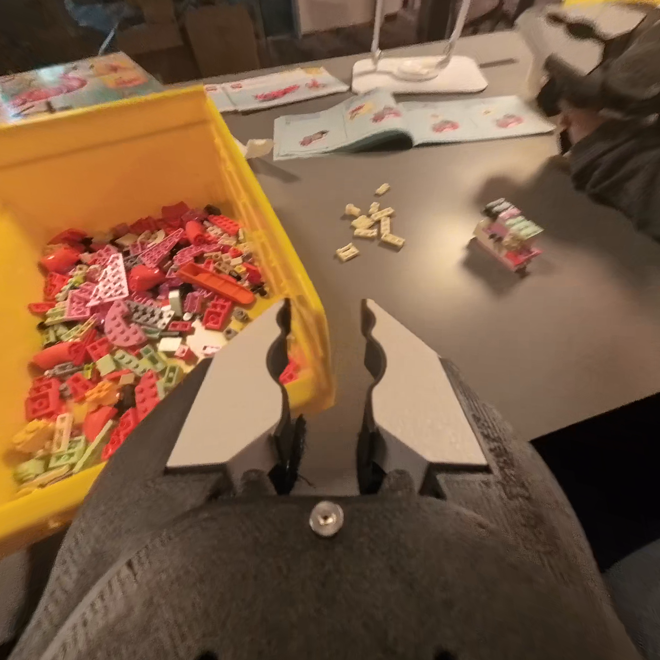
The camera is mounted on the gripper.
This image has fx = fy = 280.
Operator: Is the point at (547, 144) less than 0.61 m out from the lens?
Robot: Yes
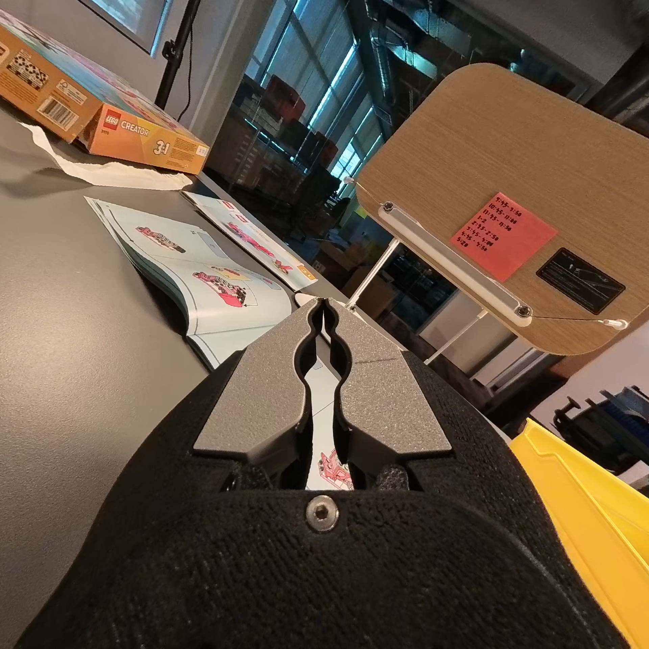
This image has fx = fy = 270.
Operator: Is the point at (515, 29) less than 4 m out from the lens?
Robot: Yes
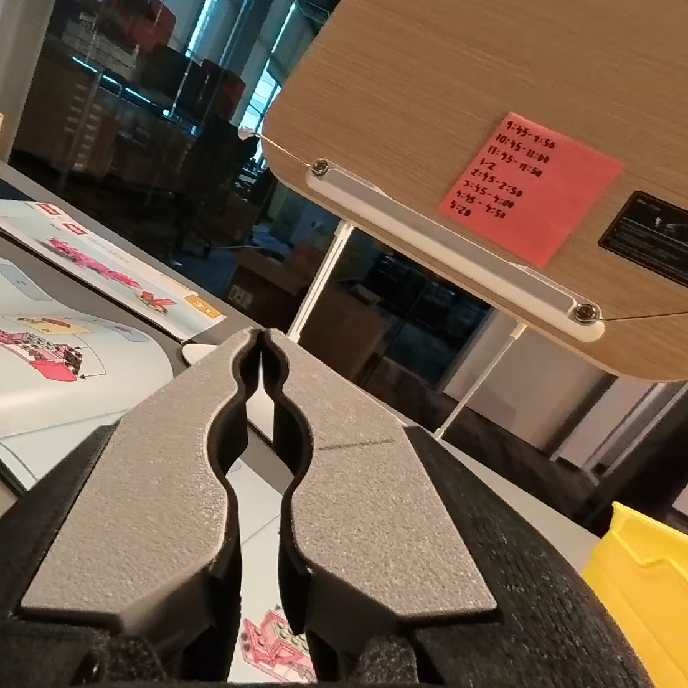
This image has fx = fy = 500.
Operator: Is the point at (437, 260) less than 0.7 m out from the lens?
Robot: Yes
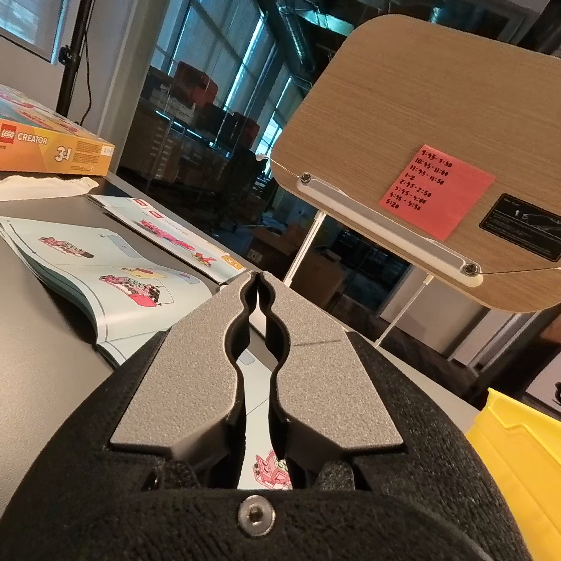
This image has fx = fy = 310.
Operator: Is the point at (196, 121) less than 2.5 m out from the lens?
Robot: No
